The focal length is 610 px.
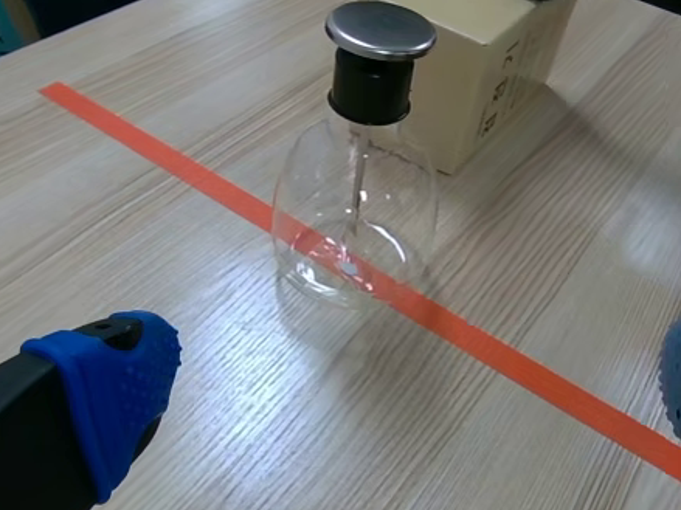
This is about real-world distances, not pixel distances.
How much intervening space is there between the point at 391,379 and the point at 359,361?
0.067ft

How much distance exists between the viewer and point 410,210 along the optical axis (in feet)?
1.082

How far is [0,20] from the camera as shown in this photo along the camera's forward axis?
0.587 metres

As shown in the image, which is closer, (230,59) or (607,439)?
(607,439)

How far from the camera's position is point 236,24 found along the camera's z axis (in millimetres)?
583

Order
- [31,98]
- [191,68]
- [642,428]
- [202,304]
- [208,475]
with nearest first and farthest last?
1. [208,475]
2. [642,428]
3. [202,304]
4. [31,98]
5. [191,68]

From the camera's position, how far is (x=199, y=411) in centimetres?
30.9

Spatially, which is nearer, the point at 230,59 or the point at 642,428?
the point at 642,428

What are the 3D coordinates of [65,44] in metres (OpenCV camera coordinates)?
(-0.231, -0.177, 0.544)

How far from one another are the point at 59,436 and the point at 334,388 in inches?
9.67

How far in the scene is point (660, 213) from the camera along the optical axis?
0.438 m

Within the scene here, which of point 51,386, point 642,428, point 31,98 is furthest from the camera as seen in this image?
point 31,98

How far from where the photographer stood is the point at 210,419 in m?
0.306

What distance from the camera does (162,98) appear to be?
49.7 centimetres

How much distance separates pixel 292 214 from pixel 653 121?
0.364m

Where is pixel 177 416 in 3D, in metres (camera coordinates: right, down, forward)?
(-0.082, 0.082, 0.306)

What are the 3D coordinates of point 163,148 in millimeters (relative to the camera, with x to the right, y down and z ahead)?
(-126, -76, 454)

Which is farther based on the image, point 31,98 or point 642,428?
point 31,98

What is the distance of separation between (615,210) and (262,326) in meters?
0.269

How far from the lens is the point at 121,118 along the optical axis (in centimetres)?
47.5

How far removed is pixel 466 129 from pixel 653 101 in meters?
0.229

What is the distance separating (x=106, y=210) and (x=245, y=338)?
139 millimetres

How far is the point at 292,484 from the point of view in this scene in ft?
0.933
